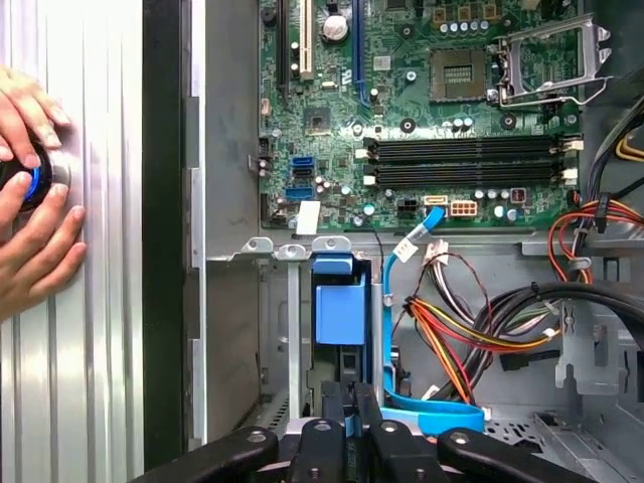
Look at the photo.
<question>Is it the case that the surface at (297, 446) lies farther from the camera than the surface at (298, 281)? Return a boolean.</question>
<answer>False</answer>
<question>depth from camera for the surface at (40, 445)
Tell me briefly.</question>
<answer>Estimated at 38 cm.</answer>
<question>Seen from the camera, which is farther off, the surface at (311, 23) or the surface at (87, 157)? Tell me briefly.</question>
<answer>It would be the surface at (87, 157).</answer>
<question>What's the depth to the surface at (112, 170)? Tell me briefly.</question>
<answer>I'd say 37 cm.</answer>
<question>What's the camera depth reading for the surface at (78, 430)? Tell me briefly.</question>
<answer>About 37 cm from the camera.</answer>
